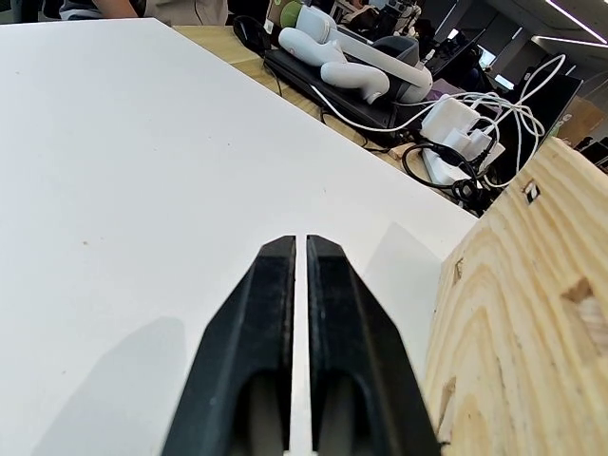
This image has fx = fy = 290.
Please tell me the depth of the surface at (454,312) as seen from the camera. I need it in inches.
7.9 in
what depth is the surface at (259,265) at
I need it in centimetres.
7.4 cm
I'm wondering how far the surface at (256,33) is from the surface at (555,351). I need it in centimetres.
62.8 cm
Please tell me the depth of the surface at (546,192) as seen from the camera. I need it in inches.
6.8 in
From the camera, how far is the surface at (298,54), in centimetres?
51.5 cm
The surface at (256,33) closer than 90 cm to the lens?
yes
